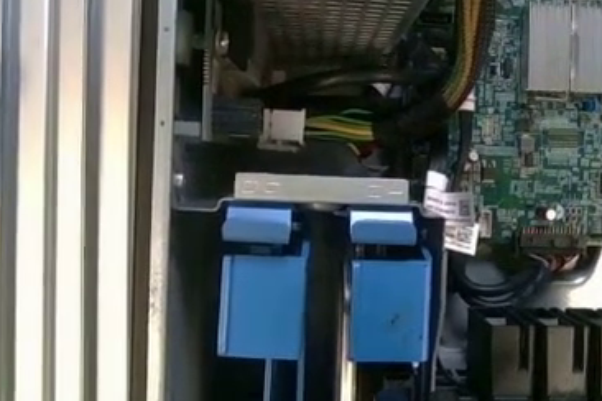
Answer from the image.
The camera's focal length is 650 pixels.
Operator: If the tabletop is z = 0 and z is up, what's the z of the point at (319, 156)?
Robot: 8.6 cm
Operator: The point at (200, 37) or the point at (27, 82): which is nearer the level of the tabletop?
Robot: the point at (27, 82)
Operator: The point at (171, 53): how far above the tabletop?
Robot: 17.0 cm
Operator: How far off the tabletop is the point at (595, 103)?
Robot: 2.2 cm
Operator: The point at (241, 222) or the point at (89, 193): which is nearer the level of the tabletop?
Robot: the point at (89, 193)
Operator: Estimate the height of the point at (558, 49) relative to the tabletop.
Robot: 2.8 cm
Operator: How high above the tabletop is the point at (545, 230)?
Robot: 2.2 cm
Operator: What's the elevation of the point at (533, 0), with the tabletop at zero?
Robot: 2.6 cm
